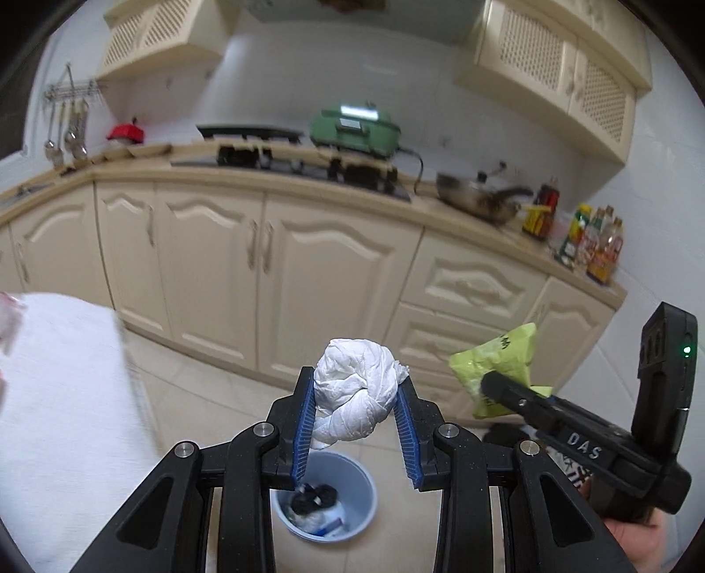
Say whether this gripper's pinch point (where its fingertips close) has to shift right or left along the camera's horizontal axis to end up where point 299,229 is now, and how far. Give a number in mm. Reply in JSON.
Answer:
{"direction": "left", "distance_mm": 145}

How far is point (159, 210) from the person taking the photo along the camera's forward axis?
0.701 m

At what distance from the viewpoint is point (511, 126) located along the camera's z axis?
35.94 inches

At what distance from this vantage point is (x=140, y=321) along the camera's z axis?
0.984m

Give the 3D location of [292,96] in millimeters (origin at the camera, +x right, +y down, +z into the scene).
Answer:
(-271, -926, 950)

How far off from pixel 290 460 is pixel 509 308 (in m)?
0.845

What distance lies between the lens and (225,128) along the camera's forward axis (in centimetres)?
65.8

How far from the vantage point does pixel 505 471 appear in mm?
62

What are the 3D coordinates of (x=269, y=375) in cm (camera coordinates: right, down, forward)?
(-32.7, 25.7, 103.1)

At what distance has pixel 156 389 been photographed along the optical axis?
0.864 meters

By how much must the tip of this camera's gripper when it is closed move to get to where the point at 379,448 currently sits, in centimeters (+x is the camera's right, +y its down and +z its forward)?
(9.0, 46.9, 79.8)

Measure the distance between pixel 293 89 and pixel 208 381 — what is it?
50.62 inches

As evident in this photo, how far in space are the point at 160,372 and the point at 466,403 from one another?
124.6 cm

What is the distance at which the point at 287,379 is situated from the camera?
1.031m

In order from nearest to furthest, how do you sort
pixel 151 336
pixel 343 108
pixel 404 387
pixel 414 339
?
pixel 404 387
pixel 343 108
pixel 414 339
pixel 151 336

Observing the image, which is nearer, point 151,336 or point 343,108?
point 343,108

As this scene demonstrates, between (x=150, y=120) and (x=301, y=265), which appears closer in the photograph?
(x=301, y=265)

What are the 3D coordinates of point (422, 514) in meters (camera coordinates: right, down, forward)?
(0.224, 0.684, 0.731)

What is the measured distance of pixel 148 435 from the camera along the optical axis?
12.9cm

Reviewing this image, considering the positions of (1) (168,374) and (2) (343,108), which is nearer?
(2) (343,108)

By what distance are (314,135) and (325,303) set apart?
19.43 inches

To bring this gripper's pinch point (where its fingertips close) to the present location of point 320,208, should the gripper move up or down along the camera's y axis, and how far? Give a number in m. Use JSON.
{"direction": "up", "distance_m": 0.286}

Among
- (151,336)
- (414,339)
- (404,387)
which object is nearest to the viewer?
(404,387)

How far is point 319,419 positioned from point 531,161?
1407 mm

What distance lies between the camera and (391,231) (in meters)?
0.684

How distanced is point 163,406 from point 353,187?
97.9 centimetres

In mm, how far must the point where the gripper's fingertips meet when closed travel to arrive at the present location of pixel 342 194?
600
